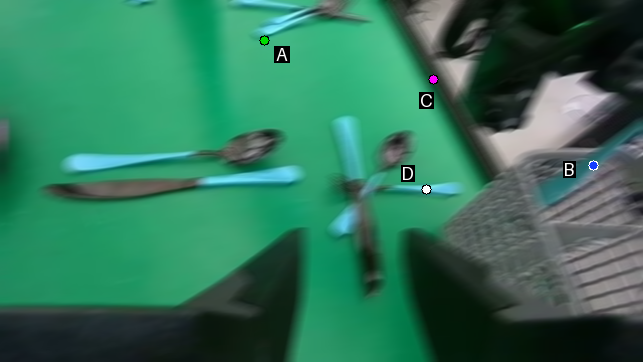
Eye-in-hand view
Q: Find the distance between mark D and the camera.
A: 400 mm
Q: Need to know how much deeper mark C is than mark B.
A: 271 mm
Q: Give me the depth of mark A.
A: 480 mm
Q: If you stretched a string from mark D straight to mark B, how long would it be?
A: 170 mm
